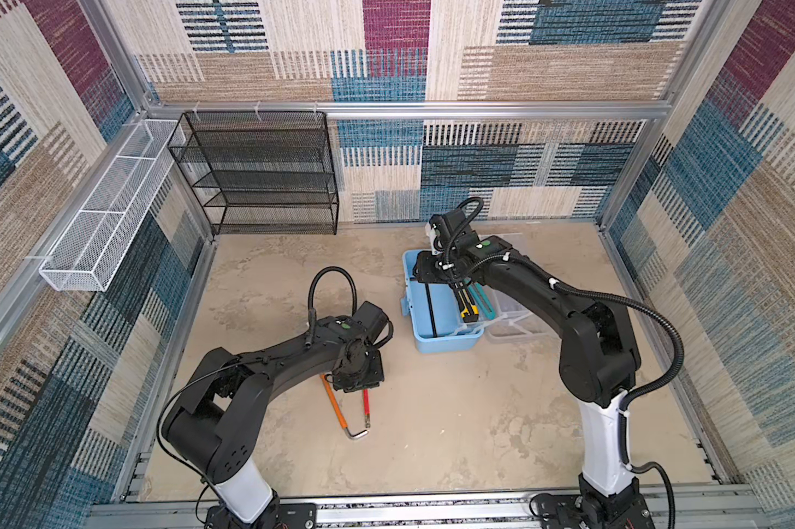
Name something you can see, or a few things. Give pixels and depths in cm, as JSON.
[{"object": "black wire mesh shelf", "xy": [247, 172], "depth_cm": 112.5}, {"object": "white wire mesh basket", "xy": [144, 161], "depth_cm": 89.9}]
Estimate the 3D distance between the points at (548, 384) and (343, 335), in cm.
52.7
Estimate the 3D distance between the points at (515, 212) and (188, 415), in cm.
104.9
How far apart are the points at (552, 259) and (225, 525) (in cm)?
97.8
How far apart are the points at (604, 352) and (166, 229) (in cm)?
101.3
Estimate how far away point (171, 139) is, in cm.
87.8
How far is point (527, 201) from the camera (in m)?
1.225
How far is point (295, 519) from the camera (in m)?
0.754
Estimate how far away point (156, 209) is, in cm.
101.3
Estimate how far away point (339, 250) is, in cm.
118.4
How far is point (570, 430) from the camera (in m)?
0.859
